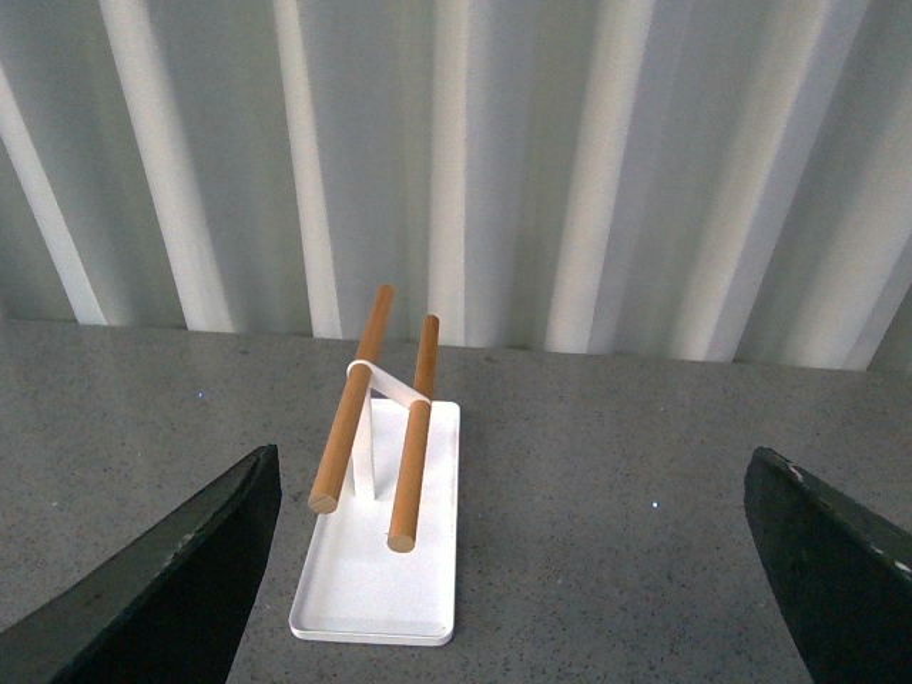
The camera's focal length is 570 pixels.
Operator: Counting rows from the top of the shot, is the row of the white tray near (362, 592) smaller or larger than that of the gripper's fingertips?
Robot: larger
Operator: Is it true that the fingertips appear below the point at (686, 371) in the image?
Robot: yes
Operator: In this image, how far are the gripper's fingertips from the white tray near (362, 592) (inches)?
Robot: roughly 13.2 inches
